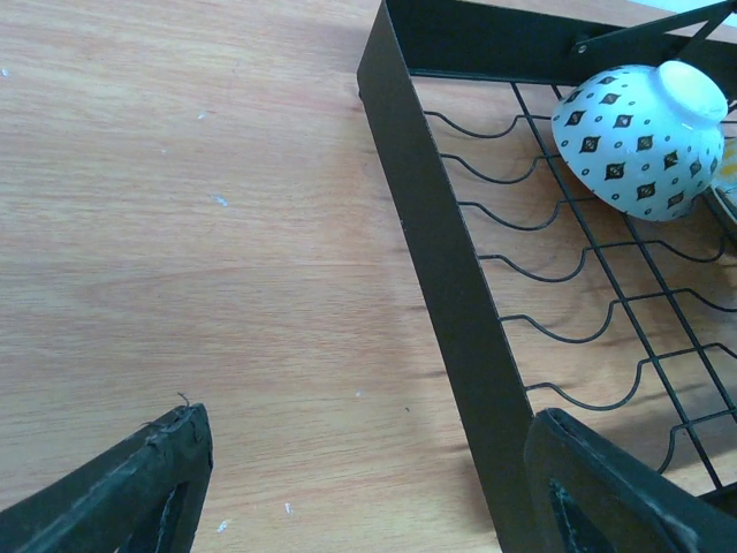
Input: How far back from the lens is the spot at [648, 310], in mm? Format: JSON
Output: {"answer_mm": 292}
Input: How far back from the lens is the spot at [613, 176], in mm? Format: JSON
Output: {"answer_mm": 278}
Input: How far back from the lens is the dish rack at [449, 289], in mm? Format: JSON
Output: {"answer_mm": 200}
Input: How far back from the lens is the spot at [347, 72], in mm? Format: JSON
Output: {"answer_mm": 315}
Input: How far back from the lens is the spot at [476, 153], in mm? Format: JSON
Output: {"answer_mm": 312}
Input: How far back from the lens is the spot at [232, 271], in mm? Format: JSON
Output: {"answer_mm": 225}
